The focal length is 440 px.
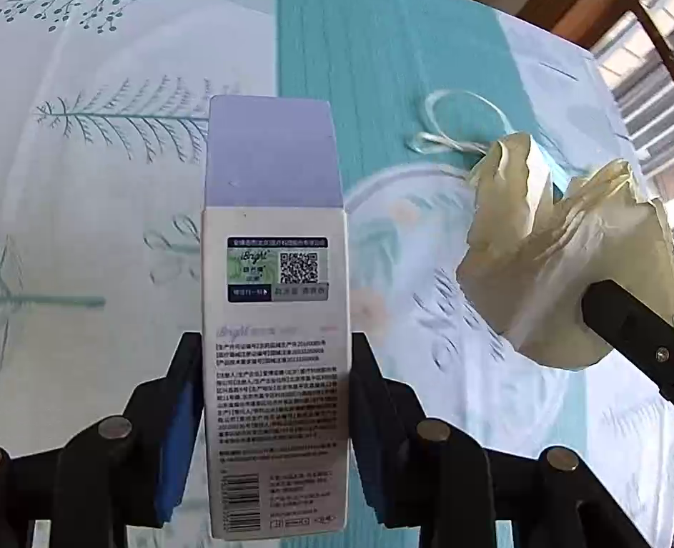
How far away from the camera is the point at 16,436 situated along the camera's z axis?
0.147m

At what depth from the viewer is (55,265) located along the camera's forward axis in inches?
6.80

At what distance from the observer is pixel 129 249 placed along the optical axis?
0.188 metres

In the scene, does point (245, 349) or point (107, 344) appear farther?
point (107, 344)

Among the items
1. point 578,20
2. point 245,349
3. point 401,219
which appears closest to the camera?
point 245,349

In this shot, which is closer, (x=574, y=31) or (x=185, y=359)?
(x=185, y=359)

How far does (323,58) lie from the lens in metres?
0.257

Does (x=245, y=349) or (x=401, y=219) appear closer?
(x=245, y=349)

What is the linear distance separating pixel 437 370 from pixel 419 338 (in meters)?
0.021

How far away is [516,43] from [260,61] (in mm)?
255

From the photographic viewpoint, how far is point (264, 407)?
0.324 ft

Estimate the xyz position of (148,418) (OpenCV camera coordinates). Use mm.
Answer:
(-36, 29, 78)

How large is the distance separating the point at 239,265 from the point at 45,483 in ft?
0.207

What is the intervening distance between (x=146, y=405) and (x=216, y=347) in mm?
22

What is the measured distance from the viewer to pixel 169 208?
0.199 meters

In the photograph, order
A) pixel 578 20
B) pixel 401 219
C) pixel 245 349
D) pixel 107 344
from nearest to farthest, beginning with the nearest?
pixel 245 349 < pixel 107 344 < pixel 401 219 < pixel 578 20

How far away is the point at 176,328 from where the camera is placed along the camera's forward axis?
0.187 m

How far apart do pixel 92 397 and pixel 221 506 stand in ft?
0.332

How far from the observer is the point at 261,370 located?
0.098 m

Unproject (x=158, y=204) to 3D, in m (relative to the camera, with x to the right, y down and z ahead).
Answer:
(-0.085, -0.033, 0.198)

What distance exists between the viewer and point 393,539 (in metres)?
0.196

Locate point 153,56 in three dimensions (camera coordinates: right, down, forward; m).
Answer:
(-0.103, -0.125, 0.217)

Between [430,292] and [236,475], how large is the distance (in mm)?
162
